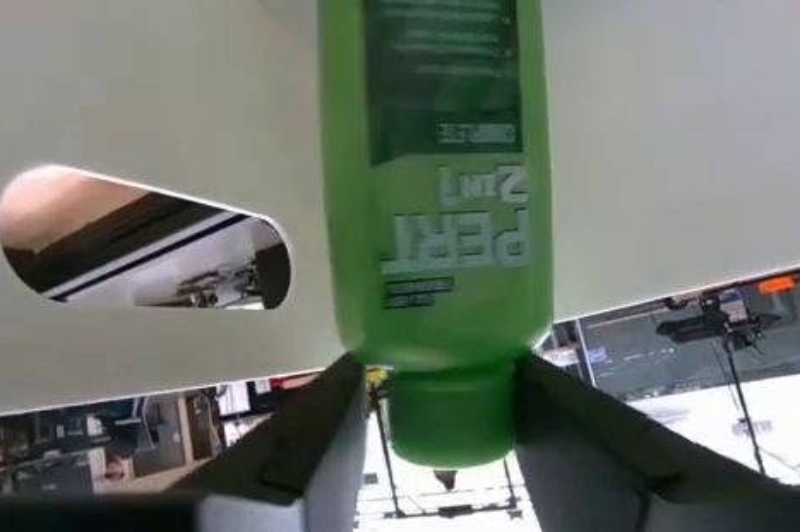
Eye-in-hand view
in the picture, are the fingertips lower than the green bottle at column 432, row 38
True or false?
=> True.
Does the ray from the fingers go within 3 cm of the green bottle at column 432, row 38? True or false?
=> False.
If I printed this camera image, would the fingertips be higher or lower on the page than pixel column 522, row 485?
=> Higher.
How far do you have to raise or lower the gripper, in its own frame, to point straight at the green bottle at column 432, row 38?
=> Up 6.0 cm.
